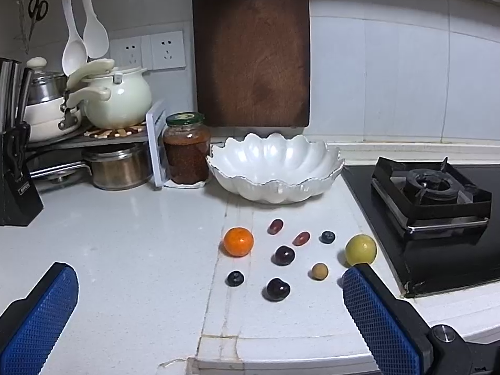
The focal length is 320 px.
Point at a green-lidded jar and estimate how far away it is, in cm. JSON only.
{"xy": [186, 137], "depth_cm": 66.8}
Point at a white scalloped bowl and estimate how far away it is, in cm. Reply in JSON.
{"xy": [273, 170], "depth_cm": 73.4}
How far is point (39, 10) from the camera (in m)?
0.632
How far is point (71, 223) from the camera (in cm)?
58.8
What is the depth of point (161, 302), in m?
0.391
